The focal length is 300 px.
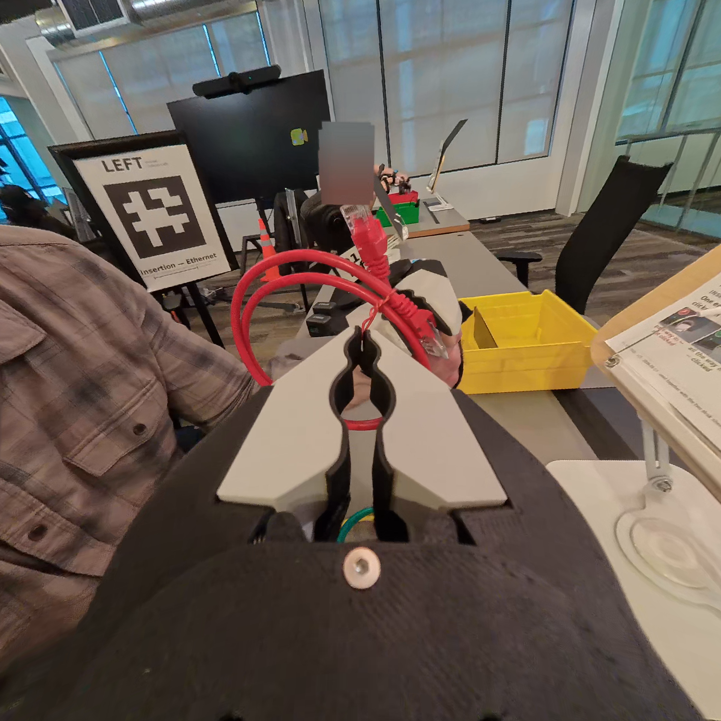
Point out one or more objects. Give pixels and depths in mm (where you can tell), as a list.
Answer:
- tilted board (682, 351): 265 mm
- yellow bin (522, 343)

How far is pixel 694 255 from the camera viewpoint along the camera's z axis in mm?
2618

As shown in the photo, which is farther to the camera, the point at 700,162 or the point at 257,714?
the point at 700,162

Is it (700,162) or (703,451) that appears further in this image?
(700,162)

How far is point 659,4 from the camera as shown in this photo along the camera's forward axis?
3345 millimetres

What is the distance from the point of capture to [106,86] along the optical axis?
409.3 centimetres

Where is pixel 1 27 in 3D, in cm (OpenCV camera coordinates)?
(-428.1, -396.7, 360.9)

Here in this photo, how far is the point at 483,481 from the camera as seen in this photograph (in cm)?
6.8

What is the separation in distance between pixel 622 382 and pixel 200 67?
229.56 inches

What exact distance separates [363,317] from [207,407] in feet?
1.064

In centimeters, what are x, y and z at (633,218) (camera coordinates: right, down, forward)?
(78.2, -40.6, 86.6)

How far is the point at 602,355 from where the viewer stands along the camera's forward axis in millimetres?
328

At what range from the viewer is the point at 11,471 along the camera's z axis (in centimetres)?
24.9

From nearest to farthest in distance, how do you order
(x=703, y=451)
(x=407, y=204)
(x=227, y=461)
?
1. (x=227, y=461)
2. (x=703, y=451)
3. (x=407, y=204)

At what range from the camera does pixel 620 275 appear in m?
2.520

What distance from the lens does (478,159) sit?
441.6 cm

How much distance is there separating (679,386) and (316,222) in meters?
0.328

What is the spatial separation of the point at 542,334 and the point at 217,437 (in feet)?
2.304
